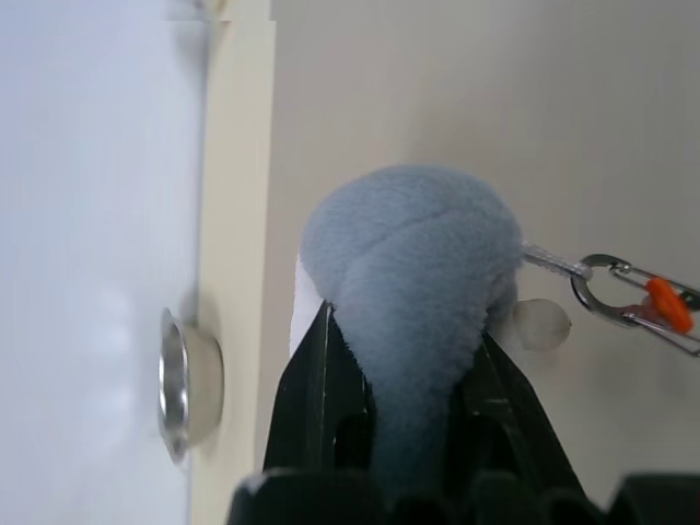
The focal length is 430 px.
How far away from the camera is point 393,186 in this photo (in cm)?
7.4

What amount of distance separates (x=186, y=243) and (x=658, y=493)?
59.9cm

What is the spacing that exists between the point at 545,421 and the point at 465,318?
19mm

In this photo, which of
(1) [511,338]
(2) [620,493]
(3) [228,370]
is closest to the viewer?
(2) [620,493]

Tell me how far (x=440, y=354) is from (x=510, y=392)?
0.012 metres

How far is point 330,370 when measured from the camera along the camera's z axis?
0.064 metres

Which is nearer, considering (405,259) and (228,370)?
(405,259)

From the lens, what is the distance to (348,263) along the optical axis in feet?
0.237

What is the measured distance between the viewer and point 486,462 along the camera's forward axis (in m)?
0.062

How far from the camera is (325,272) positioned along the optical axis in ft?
0.248

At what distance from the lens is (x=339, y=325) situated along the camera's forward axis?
0.071 meters

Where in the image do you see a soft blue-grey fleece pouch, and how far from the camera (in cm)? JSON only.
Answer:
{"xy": [421, 273], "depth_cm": 6.6}

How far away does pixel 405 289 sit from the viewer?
0.065 m

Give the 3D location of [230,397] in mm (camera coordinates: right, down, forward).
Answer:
(-123, 137, 443)

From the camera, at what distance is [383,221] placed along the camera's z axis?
0.235ft

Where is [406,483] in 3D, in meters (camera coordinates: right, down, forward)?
(0.009, 0.033, 0.065)

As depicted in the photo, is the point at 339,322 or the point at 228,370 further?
the point at 228,370

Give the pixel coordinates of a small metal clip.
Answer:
(614,296)
